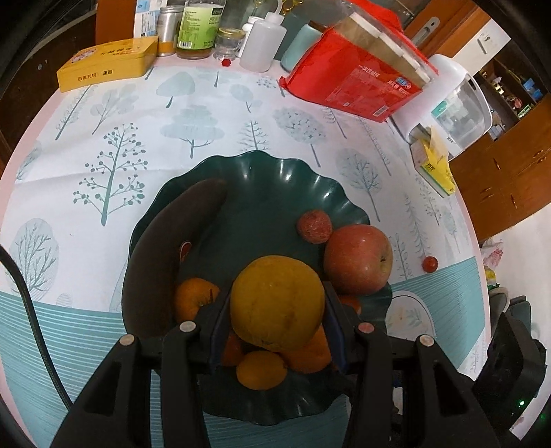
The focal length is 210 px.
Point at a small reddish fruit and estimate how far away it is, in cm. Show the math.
Location: (314, 226)
Edges: (303, 214), (328, 239)
Apparent size = √((328 - 303)² + (239 - 214)²) = 35 px
Physical size ≈ 3.2 cm
Distance = focal length · physical size / apparent size = 210 · 3.2 / 35 = 19.2 cm
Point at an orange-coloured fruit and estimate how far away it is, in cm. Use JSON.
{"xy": [261, 370], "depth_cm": 12.2}
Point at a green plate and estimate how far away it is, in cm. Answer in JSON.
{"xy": [270, 192], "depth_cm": 20.7}
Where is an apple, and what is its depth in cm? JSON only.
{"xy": [358, 257], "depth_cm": 15.8}
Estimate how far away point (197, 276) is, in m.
0.157
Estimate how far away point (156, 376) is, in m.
0.119
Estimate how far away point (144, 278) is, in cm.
10.5
